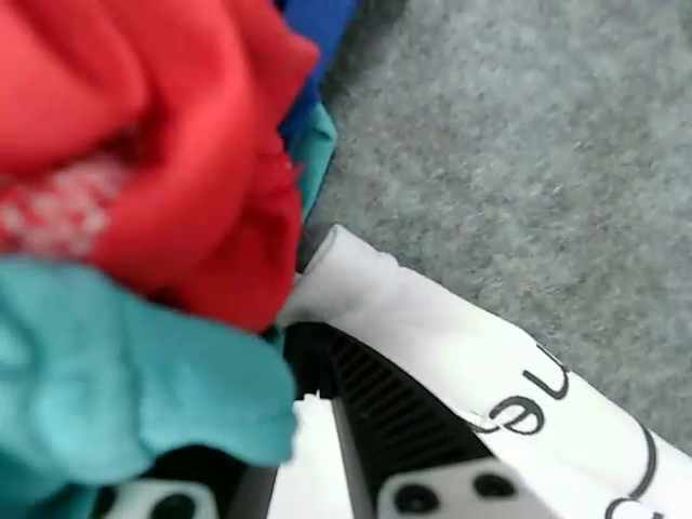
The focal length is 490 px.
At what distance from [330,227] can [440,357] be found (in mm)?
48

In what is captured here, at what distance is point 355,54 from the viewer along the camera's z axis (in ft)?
0.412

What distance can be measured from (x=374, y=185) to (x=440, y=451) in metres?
0.074

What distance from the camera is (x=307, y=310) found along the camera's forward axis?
13.4cm

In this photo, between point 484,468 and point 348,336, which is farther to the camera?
point 348,336

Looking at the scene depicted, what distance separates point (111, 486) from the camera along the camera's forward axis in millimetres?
75

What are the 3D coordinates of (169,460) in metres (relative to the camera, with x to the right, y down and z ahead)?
(-0.027, 0.034, 0.082)

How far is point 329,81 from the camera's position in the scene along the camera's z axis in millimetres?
128

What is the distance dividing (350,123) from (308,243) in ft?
0.115

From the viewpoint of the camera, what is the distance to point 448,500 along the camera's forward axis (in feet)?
0.241

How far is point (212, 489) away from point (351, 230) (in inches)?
3.13

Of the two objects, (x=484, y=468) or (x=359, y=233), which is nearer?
(x=484, y=468)

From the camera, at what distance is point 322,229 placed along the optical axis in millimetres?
139

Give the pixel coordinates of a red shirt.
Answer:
(163, 162)

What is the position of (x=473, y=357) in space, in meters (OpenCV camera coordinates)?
(0.040, 0.028, 0.139)

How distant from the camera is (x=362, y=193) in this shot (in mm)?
136

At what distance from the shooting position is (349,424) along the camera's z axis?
95mm

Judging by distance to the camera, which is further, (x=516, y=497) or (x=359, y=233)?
(x=359, y=233)
